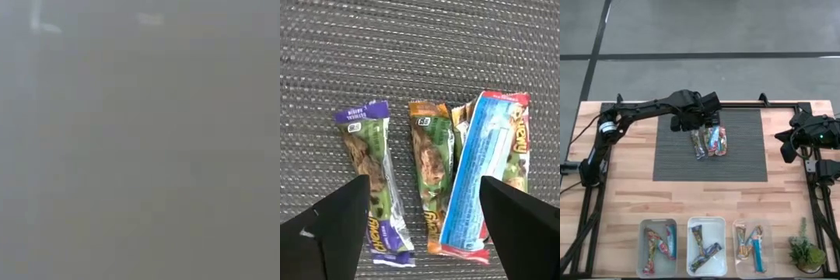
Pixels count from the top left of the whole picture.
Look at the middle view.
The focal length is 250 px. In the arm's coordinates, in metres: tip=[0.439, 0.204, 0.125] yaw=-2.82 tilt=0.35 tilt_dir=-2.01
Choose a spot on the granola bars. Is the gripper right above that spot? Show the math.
Granola bars: at (443, 182)
Where the gripper would land: (390, 157)
Gap right in the image: about 0.042 m
Gap up in the image: about -0.020 m
Image right, in the arm's axes = (cos(yaw), sin(yaw)) = (cos(-2.82), sin(-2.82)) = (-0.949, -0.316)
Image up, in the arm's axes = (-sin(yaw), cos(yaw)) = (0.316, -0.949)
Move = gap right * image right + gap up * image up = 0.042 * (-0.949, -0.316) + (-0.020) * (0.316, -0.949) = (-0.046, 0.006) m
Goal = tip + move = (0.439, 0.204) + (-0.046, 0.006) = (0.393, 0.210) m
Length of the move = sqrt((-0.046)^2 + 0.006^2) = 0.046 m
Lined up (within 0.02 m)? 0.046 >= 0.02, so no
